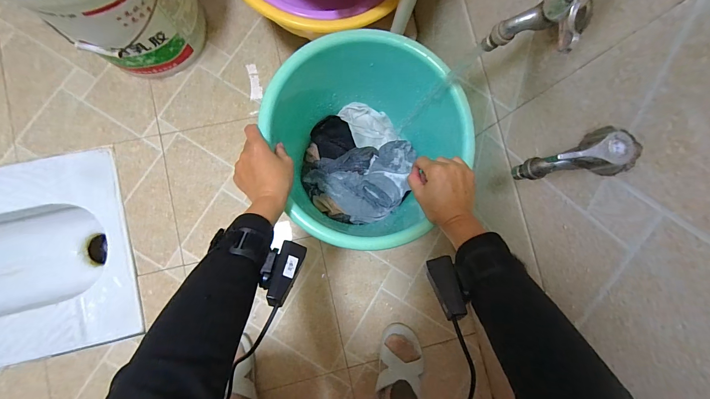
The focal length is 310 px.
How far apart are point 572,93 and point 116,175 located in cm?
84.6

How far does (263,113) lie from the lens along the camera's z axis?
17.01 inches

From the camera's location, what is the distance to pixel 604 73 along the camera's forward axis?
0.283 m

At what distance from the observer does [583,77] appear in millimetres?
304

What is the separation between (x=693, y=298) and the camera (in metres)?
0.251

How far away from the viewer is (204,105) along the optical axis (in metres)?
0.706

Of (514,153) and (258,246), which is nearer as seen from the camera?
(258,246)

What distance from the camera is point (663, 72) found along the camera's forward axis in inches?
9.36

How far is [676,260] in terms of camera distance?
258 mm

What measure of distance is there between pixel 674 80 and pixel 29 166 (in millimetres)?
1065

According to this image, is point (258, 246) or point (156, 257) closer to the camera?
point (258, 246)

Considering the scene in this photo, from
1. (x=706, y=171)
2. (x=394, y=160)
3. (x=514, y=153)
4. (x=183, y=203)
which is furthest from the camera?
(x=183, y=203)

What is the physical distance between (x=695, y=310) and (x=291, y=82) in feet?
1.639

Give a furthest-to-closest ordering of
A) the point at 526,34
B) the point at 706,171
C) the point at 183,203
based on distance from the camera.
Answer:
the point at 183,203 → the point at 526,34 → the point at 706,171

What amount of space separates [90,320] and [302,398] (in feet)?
1.587

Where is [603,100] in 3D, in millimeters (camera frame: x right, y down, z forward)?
(237, -95, 291)

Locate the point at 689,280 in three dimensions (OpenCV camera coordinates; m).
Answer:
(0.276, 0.067, 0.252)

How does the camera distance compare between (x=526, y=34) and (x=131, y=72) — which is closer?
(x=526, y=34)

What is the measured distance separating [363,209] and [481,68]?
330mm

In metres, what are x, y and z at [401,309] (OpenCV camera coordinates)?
(0.106, 0.251, 0.697)

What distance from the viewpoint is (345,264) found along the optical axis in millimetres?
688

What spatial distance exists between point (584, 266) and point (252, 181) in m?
0.416

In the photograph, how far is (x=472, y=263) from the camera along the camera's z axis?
35.0 centimetres
